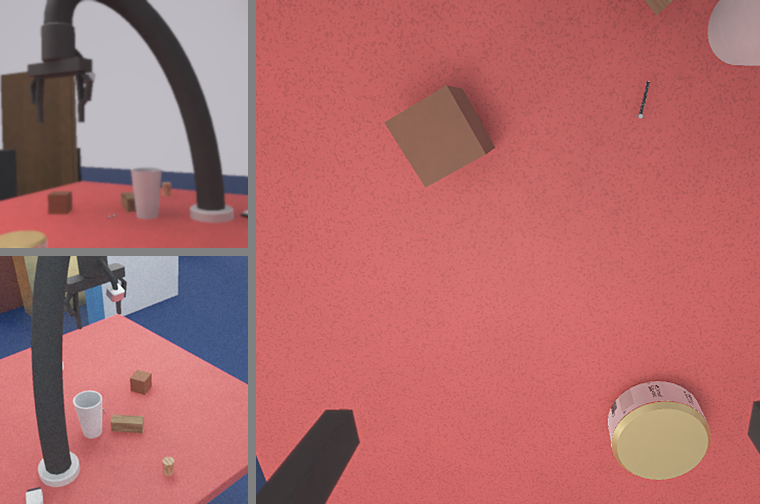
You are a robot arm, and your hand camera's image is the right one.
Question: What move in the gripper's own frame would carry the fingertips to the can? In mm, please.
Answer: 90 to the right / 171 down / 175 forward

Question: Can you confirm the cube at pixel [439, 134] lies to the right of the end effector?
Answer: No

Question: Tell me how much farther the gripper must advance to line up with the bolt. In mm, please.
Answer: 207

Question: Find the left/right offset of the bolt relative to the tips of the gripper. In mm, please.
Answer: 65 to the right

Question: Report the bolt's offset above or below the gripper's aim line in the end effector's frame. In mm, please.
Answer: 88 up

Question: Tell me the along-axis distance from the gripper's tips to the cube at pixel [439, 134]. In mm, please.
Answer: 167

